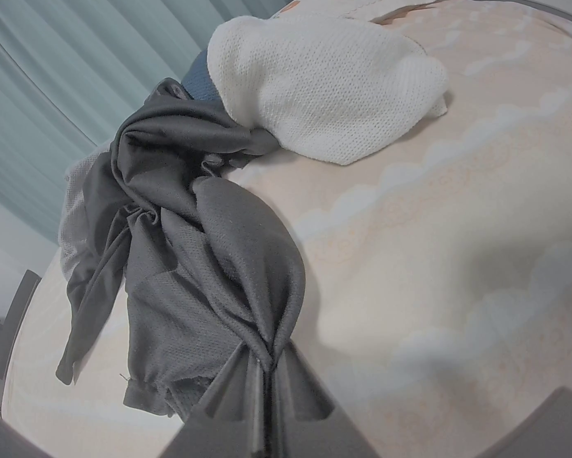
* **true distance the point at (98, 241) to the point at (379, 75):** 289 mm
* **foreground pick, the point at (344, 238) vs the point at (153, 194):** the point at (344, 238)
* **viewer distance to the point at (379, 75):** 102 mm
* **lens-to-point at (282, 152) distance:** 166 mm
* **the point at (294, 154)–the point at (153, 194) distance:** 113 mm
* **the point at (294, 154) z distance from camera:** 157 mm
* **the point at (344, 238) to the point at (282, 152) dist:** 98 mm
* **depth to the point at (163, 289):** 105 mm
